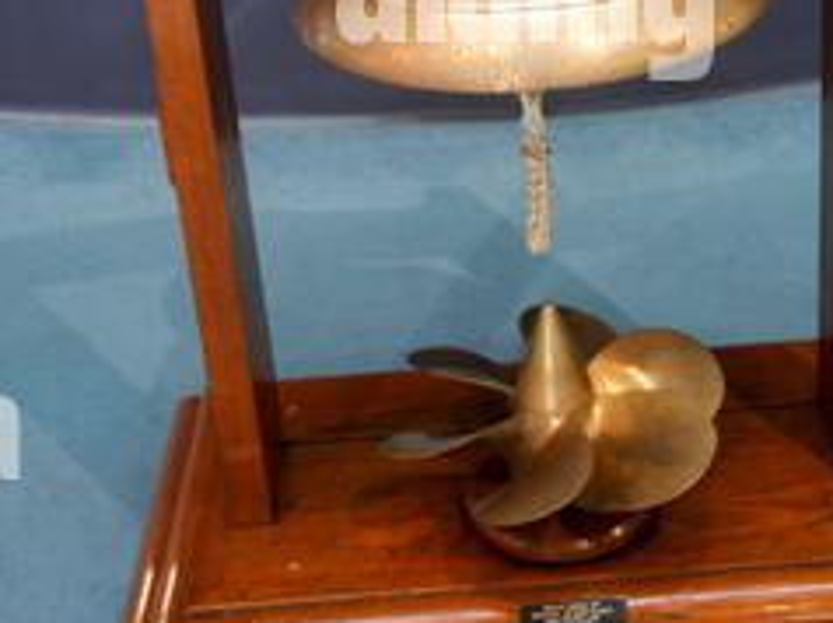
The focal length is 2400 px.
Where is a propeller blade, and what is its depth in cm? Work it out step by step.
Position in the image: (442, 442)
Edges: (383, 449), (512, 432)
Size in pixels = √((512 - 383)² + (449 - 432)²) = 130 px
True size ≈ 10.0 cm
Depth = focal length · true size / size in pixels = 2400 · 10.0 / 130 = 184.6 cm
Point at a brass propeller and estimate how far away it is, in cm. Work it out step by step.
Position in the image: (586, 418)
Edges: (386, 442), (719, 404)
Size in pixels = √((719 - 386)² + (442 - 404)²) = 335 px
True size ≈ 26.5 cm
Depth = focal length · true size / size in pixels = 2400 · 26.5 / 335 = 189.9 cm
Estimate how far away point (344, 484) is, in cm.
198.5
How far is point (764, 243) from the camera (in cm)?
250.4
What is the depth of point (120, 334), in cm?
238.7
